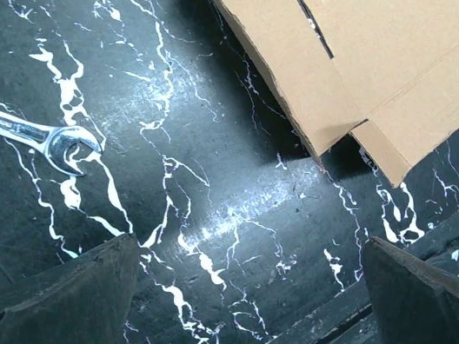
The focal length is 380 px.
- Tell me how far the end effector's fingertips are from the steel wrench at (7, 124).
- 20.2cm
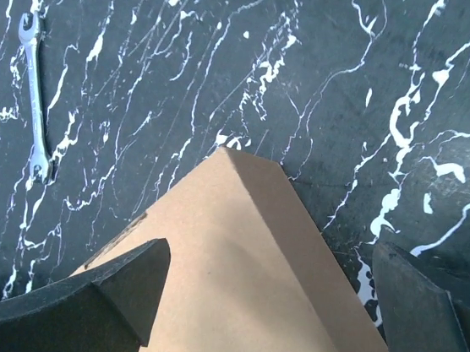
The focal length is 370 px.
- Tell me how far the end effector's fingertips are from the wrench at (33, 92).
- 36.6cm
